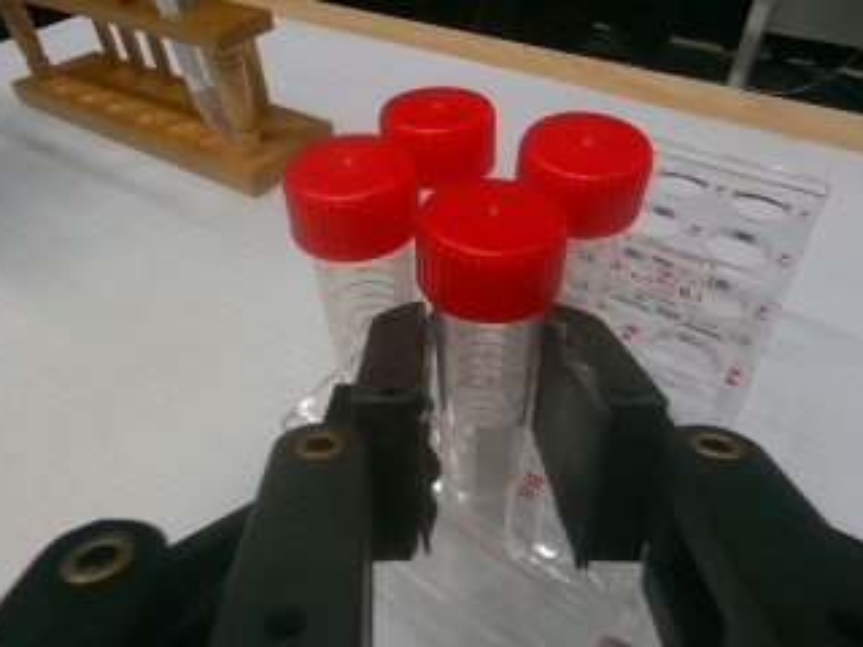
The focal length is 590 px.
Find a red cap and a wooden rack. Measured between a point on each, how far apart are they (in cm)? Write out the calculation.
Red cap: at (492, 222), depth ≈ 6.7 cm
Wooden rack: at (114, 90), depth ≈ 38.7 cm
Offset in the image plane ≈ 25.8 cm
Depth offset = 38.7 − 6.7 = 32.0 cm
Distance = √(offset in the image plane² + depth offset²) = √(25.8² + 32.0²) = 41.1 cm
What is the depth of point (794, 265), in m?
0.154
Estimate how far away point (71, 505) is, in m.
0.191
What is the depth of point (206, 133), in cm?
33.9
